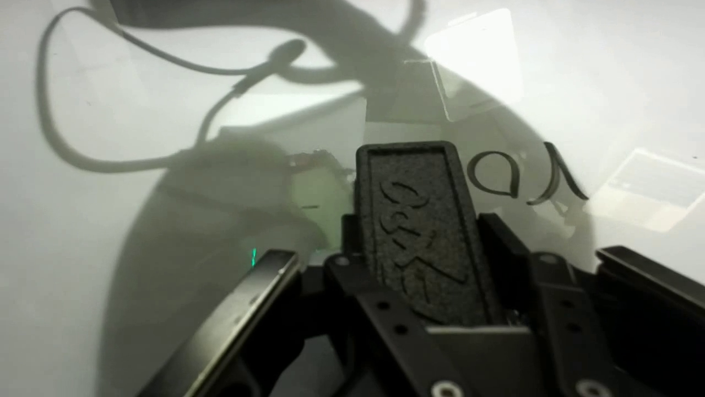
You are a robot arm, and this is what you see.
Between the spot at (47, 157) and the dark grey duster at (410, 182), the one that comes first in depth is the dark grey duster at (410, 182).
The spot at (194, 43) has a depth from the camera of 0.382 meters.
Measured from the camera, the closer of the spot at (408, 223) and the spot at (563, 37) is the spot at (408, 223).
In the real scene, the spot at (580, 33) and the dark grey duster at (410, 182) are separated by 0.367 meters, point to point.
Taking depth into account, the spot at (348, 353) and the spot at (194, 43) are 0.365 meters apart.
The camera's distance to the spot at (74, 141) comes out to 0.288 meters.
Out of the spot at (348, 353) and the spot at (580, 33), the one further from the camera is the spot at (580, 33).
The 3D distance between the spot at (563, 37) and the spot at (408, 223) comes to 0.367 meters.
